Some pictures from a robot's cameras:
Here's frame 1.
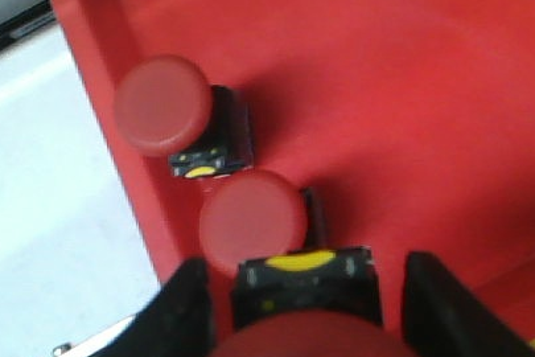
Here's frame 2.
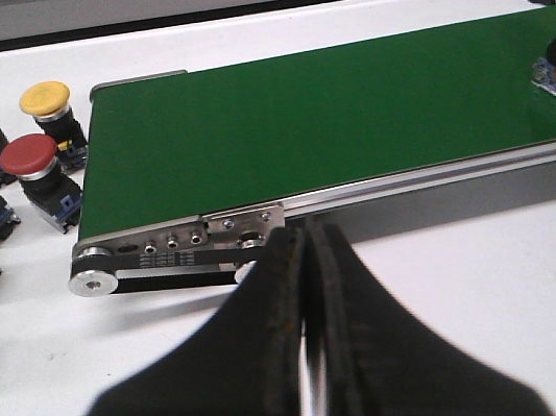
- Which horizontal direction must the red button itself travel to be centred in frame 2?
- Right.
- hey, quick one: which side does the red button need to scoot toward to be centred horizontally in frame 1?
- Right.
